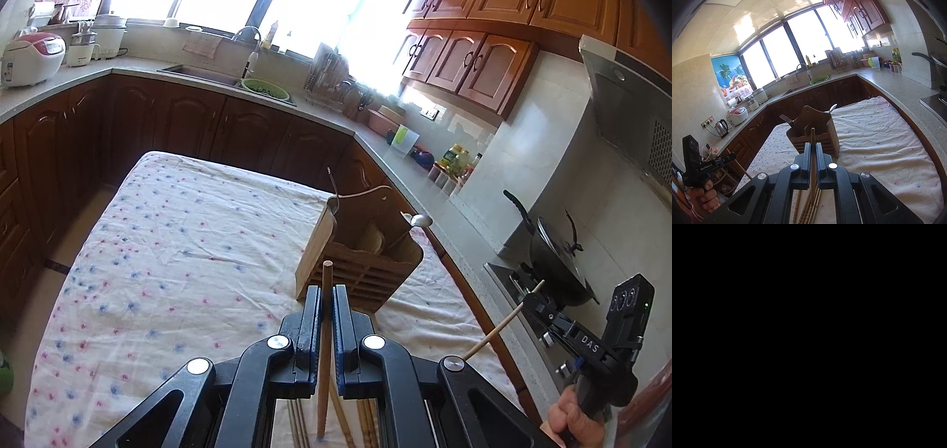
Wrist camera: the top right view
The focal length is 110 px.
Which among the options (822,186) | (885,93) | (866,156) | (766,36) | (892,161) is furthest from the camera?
(766,36)

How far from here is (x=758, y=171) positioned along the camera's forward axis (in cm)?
41.1

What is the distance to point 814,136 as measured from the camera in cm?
14.0

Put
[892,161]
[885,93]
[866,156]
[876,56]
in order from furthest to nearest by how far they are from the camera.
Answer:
1. [876,56]
2. [885,93]
3. [866,156]
4. [892,161]

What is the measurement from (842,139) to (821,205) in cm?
26.3

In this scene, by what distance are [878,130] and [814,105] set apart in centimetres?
118.2

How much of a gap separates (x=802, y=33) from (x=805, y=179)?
2.268 metres

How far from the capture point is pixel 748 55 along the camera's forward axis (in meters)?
1.885

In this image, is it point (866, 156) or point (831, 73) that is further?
point (831, 73)

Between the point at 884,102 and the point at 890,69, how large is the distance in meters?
0.770

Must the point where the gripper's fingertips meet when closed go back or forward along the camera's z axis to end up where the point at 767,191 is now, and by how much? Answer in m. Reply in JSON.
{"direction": "back", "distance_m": 0.072}

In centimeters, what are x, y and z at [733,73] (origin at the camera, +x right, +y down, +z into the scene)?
(-168.6, -96.4, 167.9)

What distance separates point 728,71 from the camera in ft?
5.082

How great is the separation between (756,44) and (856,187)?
8.973ft

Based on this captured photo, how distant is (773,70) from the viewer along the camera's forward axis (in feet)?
6.639

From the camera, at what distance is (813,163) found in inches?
4.66

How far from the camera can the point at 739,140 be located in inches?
39.41

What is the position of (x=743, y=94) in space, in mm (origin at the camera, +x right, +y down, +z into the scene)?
(-1484, -525, 1919)

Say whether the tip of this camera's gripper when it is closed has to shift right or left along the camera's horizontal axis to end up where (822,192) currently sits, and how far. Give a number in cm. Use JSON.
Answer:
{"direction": "right", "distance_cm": 3.1}

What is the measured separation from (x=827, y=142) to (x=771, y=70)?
2.272 metres

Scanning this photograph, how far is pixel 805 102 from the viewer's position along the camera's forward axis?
149.5cm

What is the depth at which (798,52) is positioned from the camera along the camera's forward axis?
177.6 centimetres

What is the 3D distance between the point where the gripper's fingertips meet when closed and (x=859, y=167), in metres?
0.232

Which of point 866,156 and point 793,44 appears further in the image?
point 793,44

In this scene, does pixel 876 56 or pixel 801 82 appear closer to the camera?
pixel 876 56

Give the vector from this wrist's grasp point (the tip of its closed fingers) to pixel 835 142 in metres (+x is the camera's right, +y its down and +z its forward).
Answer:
(0.077, 0.041, 0.206)

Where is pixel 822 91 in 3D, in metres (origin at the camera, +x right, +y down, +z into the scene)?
(0.147, -0.352, 1.374)
